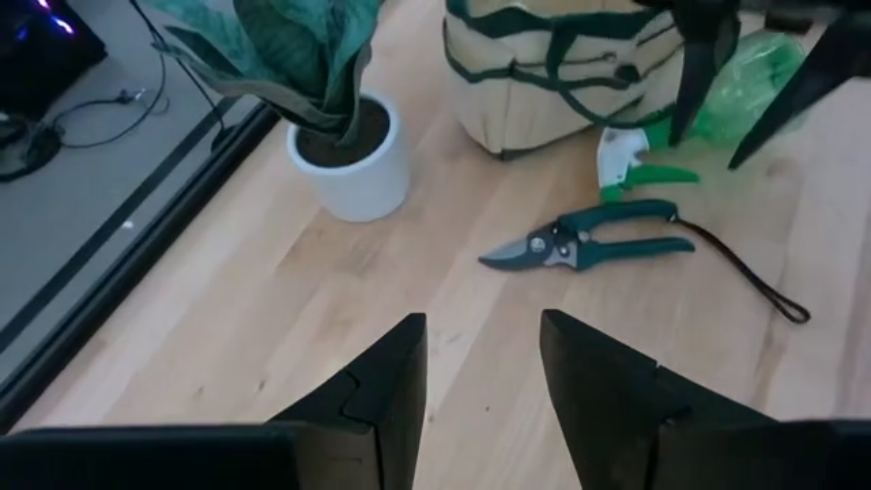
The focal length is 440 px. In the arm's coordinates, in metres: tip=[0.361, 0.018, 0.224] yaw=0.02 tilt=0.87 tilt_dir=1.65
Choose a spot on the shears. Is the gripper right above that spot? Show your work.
Shears: at (585, 244)
Going straight down, the gripper lands at: (477, 437)
Offset right in the image ≈ 0.092 m
Offset up in the image ≈ 0.140 m
Image right, in the arm's axes = (cos(yaw), sin(yaw)) = (cos(0.02), sin(0.02)) = (1.000, 0.020)
Image up, in the arm's axes = (-sin(yaw), cos(yaw)) = (-0.020, 1.000)
Move = offset right * image right + offset up * image up = 0.092 * (1.000, 0.020) + 0.140 * (-0.020, 1.000) = (0.089, 0.142) m
Goal = tip + move = (0.361, 0.018) + (0.089, 0.142) = (0.450, 0.160) m
Length of the move = sqrt(0.089^2 + 0.142^2) = 0.168 m
Lined up (within 0.02 m)? 0.168 >= 0.02, so no
